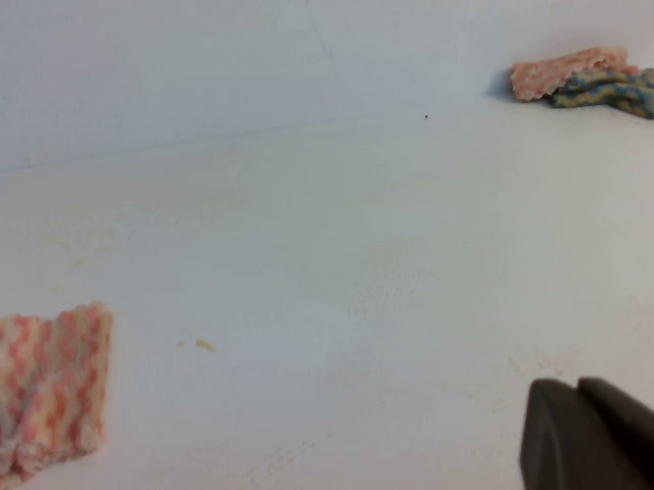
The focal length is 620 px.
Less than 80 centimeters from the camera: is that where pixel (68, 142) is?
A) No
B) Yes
B)
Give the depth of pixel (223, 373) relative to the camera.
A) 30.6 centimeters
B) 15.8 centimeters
A)
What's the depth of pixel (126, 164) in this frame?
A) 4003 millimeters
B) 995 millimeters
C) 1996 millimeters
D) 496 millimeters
D)
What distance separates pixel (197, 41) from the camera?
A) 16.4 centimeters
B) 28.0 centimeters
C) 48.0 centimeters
C)
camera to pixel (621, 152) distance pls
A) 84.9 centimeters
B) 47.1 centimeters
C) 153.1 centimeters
B)
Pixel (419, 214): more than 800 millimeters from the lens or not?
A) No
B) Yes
A)
